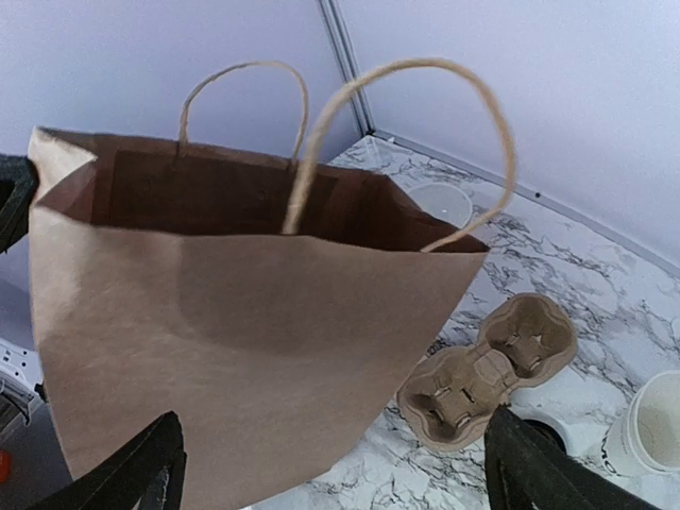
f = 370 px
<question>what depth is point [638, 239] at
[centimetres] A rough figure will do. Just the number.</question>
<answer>43</answer>
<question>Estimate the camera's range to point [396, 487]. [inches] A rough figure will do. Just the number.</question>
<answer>13</answer>
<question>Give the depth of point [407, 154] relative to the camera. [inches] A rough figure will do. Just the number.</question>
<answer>28</answer>
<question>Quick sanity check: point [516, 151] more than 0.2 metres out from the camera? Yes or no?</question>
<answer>Yes.</answer>
